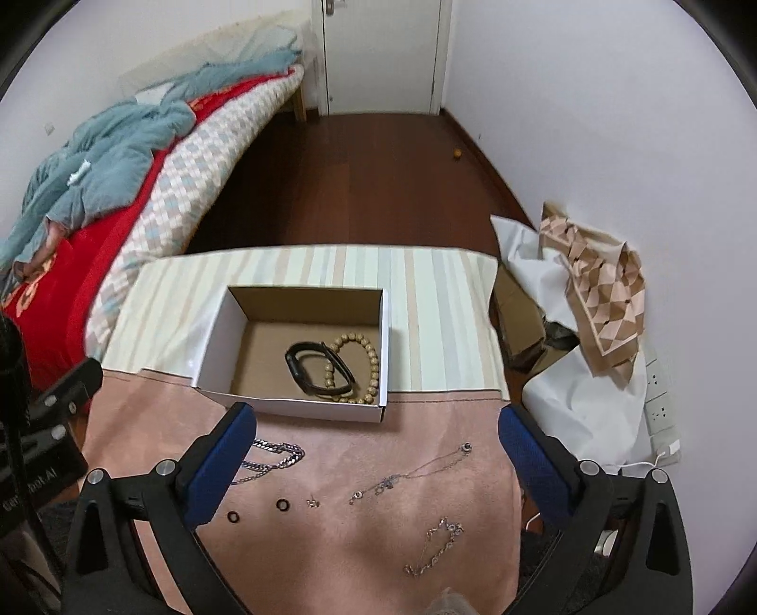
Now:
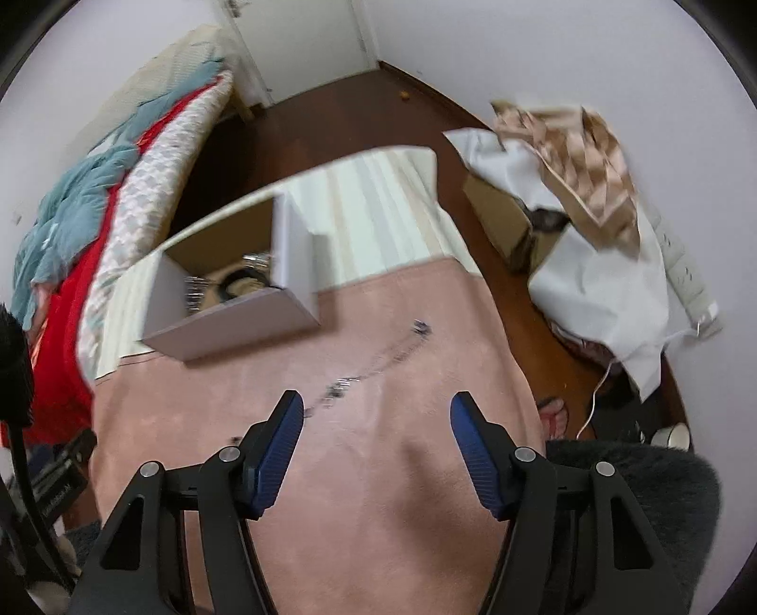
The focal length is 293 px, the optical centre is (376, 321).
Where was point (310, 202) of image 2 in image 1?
[388, 286]
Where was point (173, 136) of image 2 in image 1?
[233, 119]
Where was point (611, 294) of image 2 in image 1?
[593, 415]
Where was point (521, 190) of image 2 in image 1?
[546, 301]
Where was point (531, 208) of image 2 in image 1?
[549, 320]
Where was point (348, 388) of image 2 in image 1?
[398, 482]
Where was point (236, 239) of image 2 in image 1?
[313, 306]
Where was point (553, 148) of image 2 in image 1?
[586, 267]
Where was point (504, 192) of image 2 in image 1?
[530, 298]
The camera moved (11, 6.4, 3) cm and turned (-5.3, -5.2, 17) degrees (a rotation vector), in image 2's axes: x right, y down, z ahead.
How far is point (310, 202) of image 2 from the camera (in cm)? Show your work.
In image 1: (388, 286)
Lens distortion: too large to triangulate
Depth ≈ 34.4 cm
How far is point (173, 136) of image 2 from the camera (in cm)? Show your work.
In image 1: (233, 119)
Lens distortion: too large to triangulate
Depth ≈ 69.9 cm
